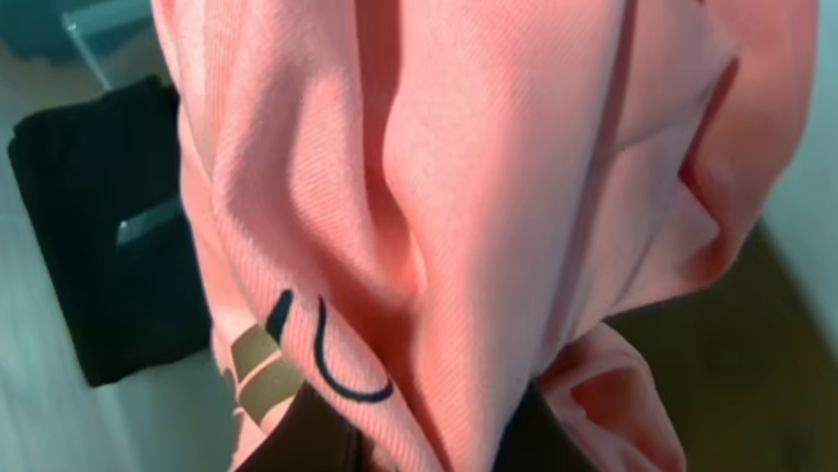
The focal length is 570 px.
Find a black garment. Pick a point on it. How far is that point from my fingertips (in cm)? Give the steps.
Where the fingertips would meet: at (421, 366), depth ≈ 9.5 cm
Black garment: at (94, 150), depth ≈ 35.0 cm
Ahead = object depth − fingertip depth = 35.0 − 9.5 = 25.5 cm
Right of the fingertips ≈ -20.2 cm
Down from the fingertips ≈ -3.8 cm
Straight-line distance = √(ahead² + right² + down²) = √(25.5² + (-20.2)² + (-3.8)²) = 32.8 cm
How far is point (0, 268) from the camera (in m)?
0.37
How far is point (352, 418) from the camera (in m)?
0.06
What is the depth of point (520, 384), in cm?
6.8
